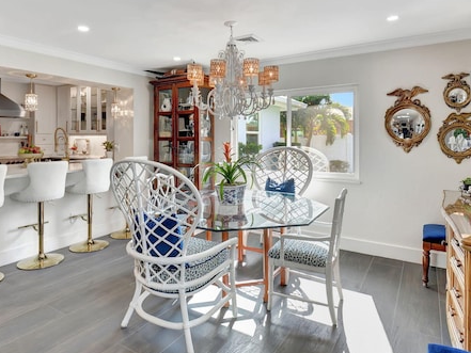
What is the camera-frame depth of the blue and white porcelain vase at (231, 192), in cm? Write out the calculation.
Opposite edges: (216, 191), (245, 191)
Actual span across the view ≈ 24.9 cm
Span in pixels = 245 - 216 = 29 px
Focal length ≈ 320 px
Depth = focal length × actual span / span in pixels = 320 × 24.9 / 29 = 274.8 cm
